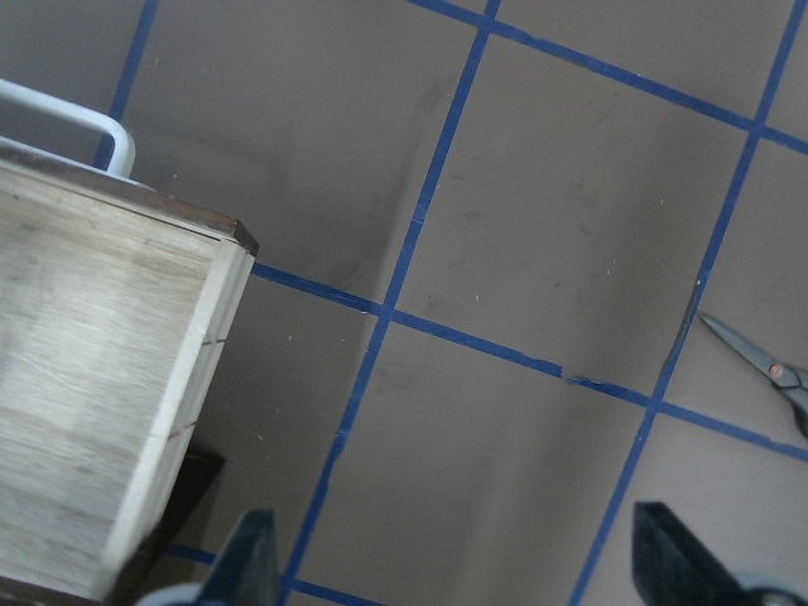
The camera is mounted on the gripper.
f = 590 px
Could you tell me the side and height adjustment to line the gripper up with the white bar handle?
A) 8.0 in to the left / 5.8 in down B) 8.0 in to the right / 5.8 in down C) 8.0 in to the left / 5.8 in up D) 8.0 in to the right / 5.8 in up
C
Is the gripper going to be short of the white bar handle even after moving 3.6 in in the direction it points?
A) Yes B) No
A
